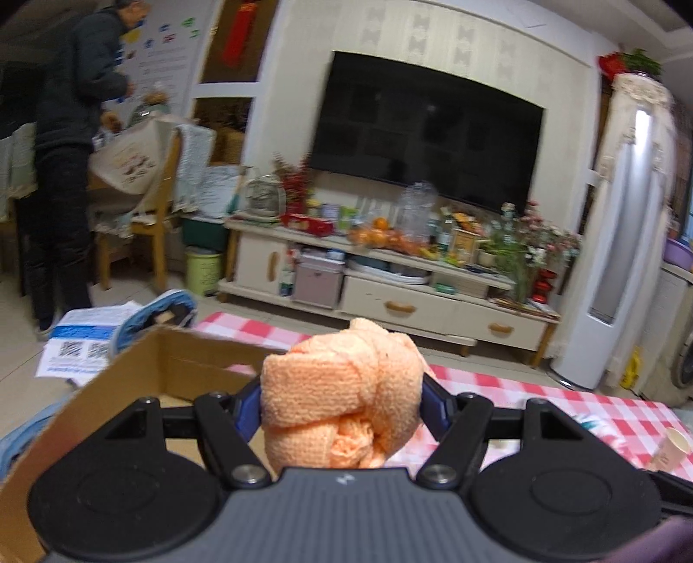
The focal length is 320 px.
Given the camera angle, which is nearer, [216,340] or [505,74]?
[216,340]

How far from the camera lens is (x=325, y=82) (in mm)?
1312

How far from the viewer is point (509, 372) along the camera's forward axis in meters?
1.39

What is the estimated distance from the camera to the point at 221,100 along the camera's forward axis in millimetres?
1412

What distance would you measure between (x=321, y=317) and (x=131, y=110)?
1.80 metres

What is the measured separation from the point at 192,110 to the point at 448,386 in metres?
1.85

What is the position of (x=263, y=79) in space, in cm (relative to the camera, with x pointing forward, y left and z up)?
(135.0, 42.0, 116.8)

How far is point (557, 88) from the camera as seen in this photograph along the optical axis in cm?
118.8

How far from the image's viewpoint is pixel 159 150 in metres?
1.09

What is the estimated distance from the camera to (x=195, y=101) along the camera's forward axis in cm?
141.7

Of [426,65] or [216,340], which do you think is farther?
[426,65]

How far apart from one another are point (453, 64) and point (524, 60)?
1.427ft

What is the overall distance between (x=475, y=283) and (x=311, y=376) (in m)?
1.40

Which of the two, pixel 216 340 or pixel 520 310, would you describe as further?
pixel 520 310

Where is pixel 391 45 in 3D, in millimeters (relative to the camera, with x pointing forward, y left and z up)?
(1247, -239, 1312)

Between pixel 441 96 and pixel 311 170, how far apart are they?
2.464ft

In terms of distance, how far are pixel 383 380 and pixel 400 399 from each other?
0.01 m

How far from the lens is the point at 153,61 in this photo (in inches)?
52.11

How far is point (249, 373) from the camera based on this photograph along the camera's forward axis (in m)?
0.31

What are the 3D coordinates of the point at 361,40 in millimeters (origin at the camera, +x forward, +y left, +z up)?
(1247, -85, 1349)

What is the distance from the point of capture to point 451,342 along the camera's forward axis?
155.2 centimetres
